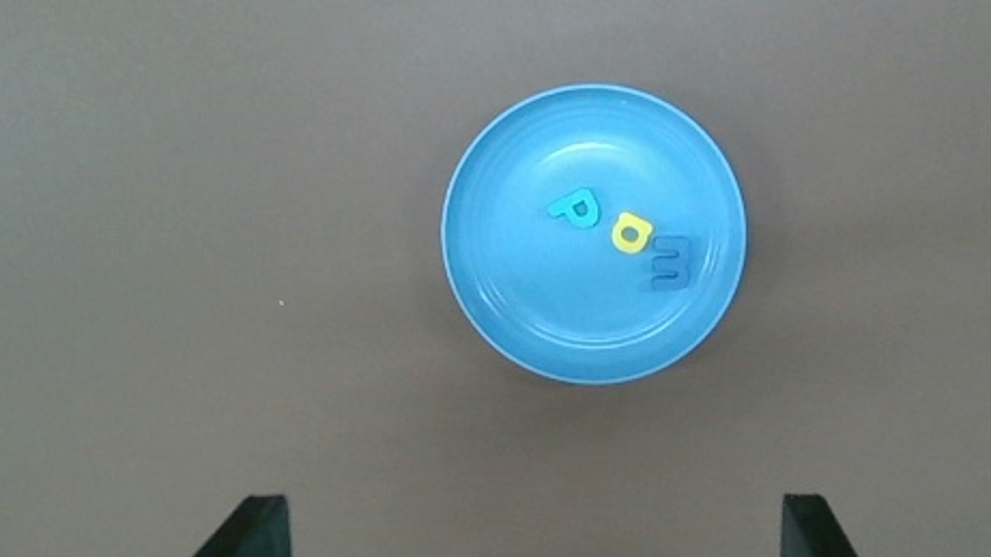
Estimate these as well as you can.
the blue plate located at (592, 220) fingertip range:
39.3 centimetres
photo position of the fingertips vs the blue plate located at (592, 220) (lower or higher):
lower
